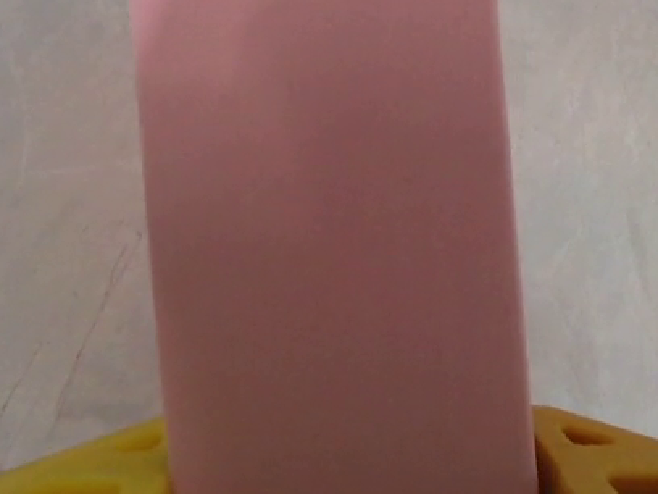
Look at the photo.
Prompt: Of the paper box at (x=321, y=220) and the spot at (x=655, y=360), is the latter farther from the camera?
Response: yes

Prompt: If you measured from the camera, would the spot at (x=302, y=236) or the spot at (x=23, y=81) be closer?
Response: the spot at (x=302, y=236)

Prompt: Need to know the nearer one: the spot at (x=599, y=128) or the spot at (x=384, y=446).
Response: the spot at (x=384, y=446)

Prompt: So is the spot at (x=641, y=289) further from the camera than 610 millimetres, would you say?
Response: no

